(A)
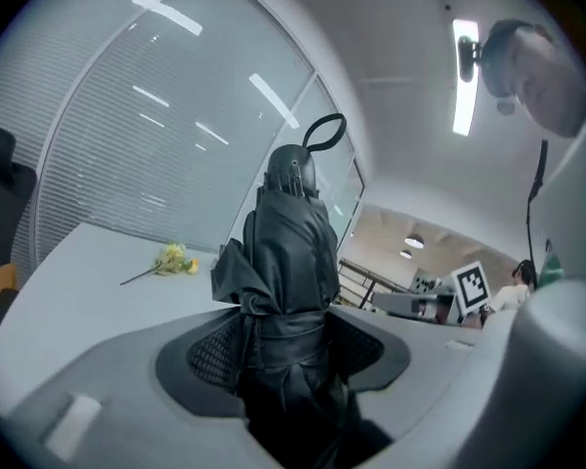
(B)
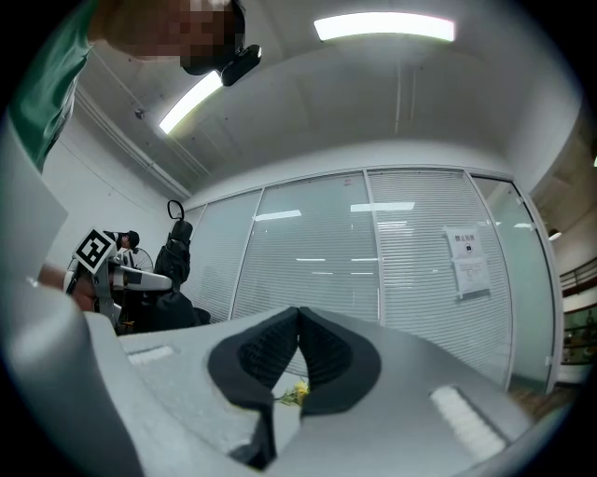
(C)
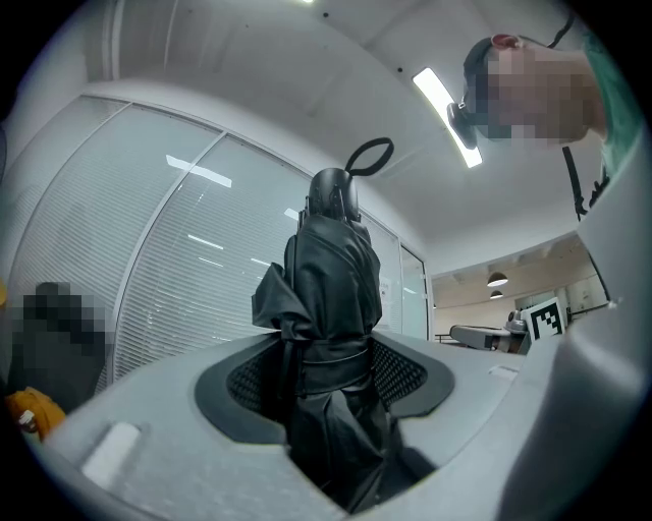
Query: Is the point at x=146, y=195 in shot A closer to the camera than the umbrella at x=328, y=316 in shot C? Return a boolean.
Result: False
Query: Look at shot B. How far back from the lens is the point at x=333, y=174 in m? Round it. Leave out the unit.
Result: 1.32
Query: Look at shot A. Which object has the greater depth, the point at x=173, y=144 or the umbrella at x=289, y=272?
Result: point at x=173, y=144
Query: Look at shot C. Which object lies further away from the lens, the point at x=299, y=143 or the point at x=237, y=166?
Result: point at x=299, y=143
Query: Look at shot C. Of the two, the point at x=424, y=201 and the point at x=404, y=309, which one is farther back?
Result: point at x=424, y=201
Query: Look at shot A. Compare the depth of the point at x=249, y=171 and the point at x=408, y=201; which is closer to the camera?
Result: point at x=249, y=171
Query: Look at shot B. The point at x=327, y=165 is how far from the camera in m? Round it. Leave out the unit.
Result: 1.42
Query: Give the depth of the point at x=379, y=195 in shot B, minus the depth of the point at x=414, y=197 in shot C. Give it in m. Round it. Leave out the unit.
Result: -1.23
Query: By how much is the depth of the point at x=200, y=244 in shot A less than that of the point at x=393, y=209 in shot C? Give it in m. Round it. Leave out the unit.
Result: 1.42
